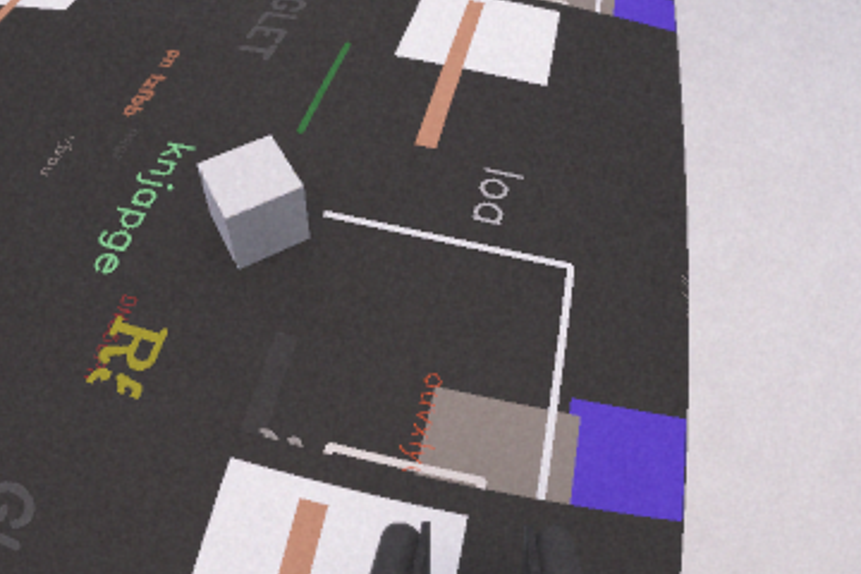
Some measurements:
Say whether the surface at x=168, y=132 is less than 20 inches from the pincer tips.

yes

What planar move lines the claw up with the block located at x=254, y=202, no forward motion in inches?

left by 3.6 inches and up by 3.3 inches

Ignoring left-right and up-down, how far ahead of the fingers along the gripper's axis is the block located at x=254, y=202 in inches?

~4.5 inches

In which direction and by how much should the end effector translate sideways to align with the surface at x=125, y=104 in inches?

left by 7.8 inches

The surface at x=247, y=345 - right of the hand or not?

no

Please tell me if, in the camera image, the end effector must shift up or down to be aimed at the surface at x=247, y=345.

up

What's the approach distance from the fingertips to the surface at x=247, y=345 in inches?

~4.3 inches

